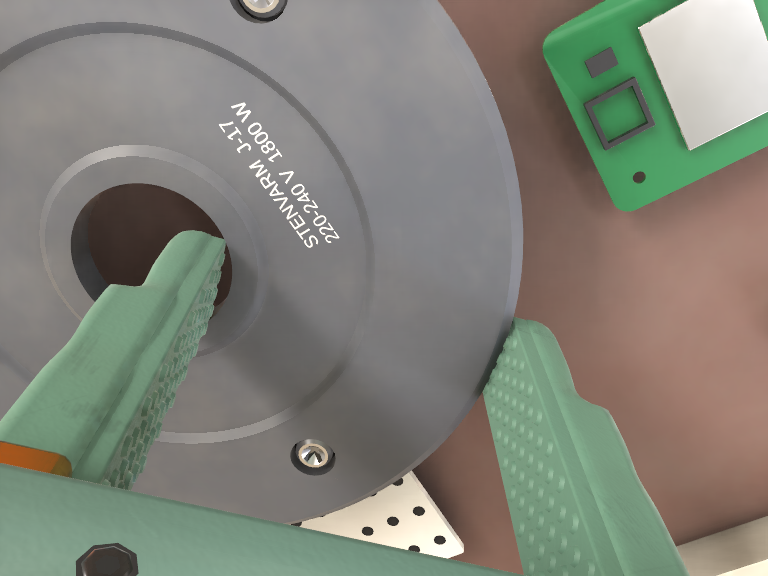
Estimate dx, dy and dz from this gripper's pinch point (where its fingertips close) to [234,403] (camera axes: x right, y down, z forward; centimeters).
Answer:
(-3.0, 2.1, 0.9)

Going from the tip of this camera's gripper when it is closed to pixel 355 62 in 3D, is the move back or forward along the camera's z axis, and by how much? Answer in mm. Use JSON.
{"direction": "back", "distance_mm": 28}

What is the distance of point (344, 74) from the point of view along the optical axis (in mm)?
126

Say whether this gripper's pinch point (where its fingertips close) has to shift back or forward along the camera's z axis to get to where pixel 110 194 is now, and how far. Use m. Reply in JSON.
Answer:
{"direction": "forward", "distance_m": 0.027}

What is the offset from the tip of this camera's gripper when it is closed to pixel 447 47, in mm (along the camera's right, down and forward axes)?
(17, -49, -30)

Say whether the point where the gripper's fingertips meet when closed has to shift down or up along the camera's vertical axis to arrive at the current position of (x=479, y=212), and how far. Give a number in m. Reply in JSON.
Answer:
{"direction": "up", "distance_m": 0.021}

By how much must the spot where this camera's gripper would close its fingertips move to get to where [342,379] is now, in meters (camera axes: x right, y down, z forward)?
(-0.004, 0.015, 0.002)

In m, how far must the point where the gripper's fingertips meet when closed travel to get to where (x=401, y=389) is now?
0.019

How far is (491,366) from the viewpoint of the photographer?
152 mm

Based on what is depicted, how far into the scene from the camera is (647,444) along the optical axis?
0.202 metres

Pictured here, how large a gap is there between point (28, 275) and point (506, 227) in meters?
0.105

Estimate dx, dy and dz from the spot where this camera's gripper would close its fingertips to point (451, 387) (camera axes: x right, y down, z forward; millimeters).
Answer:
(20, 16, 1)

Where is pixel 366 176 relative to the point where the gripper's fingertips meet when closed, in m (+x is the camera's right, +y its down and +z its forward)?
(0.002, -0.028, -0.019)

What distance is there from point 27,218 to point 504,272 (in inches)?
3.99

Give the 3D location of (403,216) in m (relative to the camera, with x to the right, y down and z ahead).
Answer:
(0.004, -0.014, 0.137)

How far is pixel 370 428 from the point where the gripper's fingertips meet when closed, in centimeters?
2.8

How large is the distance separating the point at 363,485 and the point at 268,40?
0.105 meters

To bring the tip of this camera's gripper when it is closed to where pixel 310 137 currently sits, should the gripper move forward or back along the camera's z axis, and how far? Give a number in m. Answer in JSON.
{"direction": "back", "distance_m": 0.020}

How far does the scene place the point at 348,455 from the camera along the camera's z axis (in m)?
0.164

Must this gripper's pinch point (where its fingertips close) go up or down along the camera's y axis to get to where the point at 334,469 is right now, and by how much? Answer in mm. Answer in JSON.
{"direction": "down", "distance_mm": 38}
